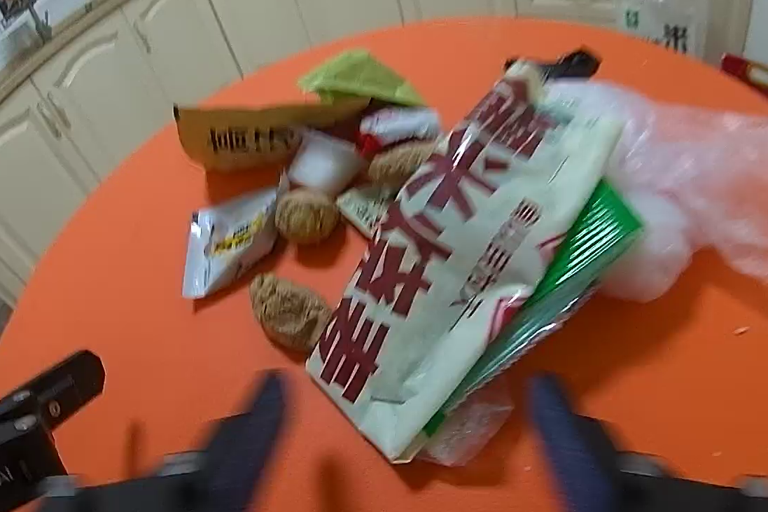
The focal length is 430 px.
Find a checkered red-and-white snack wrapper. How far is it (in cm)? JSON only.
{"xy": [474, 230], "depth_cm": 11.5}
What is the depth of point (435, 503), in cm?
11.2
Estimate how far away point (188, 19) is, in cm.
130.7
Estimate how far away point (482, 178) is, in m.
0.12
